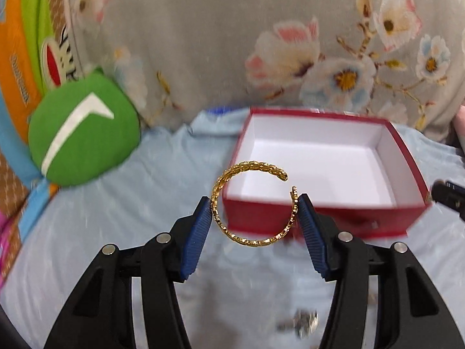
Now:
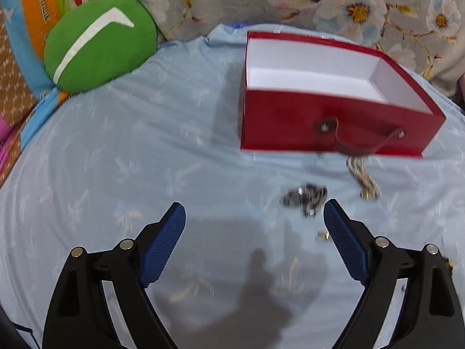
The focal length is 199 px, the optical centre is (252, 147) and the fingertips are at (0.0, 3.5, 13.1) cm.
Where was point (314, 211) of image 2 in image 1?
[307, 334]
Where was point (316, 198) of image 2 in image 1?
[308, 321]
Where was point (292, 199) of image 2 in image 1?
[286, 328]
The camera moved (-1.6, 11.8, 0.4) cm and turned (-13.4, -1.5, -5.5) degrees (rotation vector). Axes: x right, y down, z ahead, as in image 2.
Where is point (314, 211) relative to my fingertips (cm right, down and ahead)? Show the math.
Match in image 1: (307, 334)
Lens distortion: too large to triangulate
Depth ≈ 19.3 cm
Right of the camera ≈ 6.4 cm
Down from the camera ≈ 6.7 cm
Offset = (right, down, depth) − fingertips = (6.4, 6.7, 19.3) − (0.0, 3.5, 13.1) = (6.4, 3.2, 6.2) cm
Between the fingers? no
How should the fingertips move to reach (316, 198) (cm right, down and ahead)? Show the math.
Match in image 1: (308, 321)
Lens distortion: too large to triangulate
Depth ≈ 19.9 cm
Right of the camera ≈ 6.8 cm
Down from the camera ≈ 5.4 cm
Offset = (right, down, depth) − fingertips = (6.8, 5.4, 19.9) − (0.0, 3.5, 13.1) = (6.8, 1.9, 6.8) cm
Between the fingers? no
